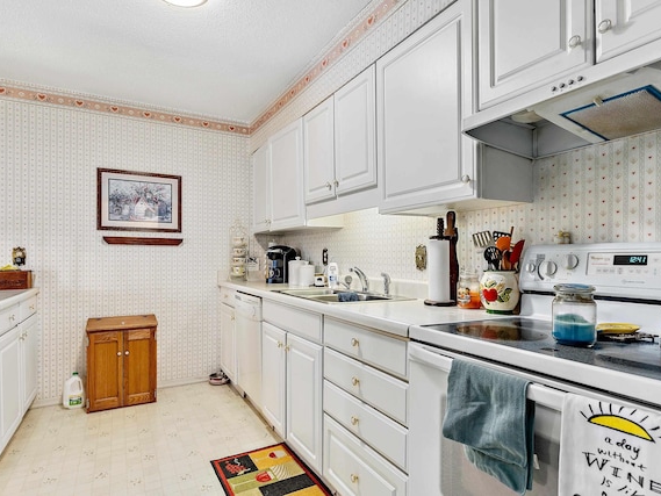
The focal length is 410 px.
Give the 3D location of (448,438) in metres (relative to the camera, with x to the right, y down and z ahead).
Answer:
(0.32, 0.51, 1.11)

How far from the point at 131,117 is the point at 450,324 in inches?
125

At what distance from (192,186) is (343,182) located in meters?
1.87

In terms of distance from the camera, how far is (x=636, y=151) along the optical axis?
1.32 m

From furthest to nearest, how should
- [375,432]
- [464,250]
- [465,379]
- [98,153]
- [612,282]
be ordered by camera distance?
[98,153]
[464,250]
[375,432]
[612,282]
[465,379]

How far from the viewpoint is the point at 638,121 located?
1219mm

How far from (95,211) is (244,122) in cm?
151

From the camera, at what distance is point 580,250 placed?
4.59ft

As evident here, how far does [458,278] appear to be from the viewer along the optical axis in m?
1.84

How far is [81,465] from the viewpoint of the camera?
222cm

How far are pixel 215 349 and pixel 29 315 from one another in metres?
1.44

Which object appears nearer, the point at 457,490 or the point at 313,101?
the point at 457,490

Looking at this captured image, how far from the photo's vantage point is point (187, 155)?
142 inches

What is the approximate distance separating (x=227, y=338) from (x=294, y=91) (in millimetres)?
2058

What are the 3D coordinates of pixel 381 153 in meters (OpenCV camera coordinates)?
(0.25, -0.45, 1.96)

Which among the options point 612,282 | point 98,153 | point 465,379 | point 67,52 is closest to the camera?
point 465,379

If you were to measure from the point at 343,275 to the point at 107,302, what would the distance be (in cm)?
195

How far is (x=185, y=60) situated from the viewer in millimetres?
2666

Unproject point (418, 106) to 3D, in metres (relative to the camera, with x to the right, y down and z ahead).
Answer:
(0.37, -0.60, 1.72)

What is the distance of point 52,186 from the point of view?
3.13 metres

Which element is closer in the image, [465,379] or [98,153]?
[465,379]

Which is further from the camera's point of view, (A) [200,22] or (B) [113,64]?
(B) [113,64]

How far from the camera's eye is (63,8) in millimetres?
2106
